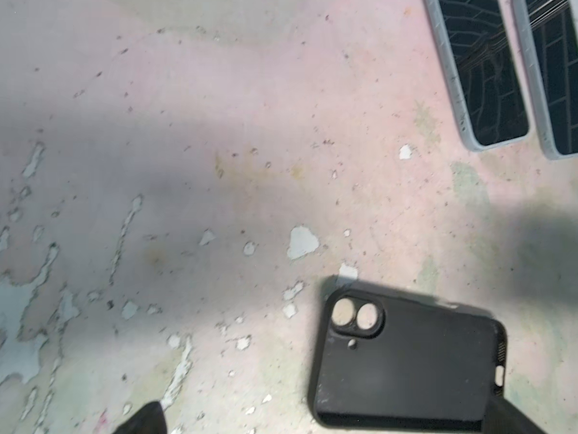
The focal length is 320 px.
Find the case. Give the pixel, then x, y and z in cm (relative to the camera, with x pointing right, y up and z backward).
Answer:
(408,361), at (8.1, -9.0, -20.7)

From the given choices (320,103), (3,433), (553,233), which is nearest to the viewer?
(3,433)

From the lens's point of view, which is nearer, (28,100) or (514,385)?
(28,100)

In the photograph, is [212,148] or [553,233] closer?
[212,148]

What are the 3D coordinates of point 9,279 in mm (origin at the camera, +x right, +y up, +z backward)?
(-121, -26, -156)

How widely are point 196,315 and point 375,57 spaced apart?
19.8cm

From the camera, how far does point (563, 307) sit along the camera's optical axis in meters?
0.259

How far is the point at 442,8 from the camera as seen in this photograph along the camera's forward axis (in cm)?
24.2

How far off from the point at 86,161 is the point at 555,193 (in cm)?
35.7

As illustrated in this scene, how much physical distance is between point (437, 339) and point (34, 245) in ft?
0.771

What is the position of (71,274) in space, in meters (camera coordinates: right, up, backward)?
(-0.100, -0.025, -0.163)

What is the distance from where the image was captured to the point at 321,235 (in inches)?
7.91

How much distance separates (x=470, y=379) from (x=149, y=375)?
0.210 m

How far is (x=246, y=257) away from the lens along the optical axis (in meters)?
0.186

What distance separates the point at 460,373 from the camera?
0.218 meters

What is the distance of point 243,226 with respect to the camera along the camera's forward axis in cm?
18.8

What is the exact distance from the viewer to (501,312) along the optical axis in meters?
0.237

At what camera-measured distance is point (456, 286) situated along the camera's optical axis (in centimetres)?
22.7
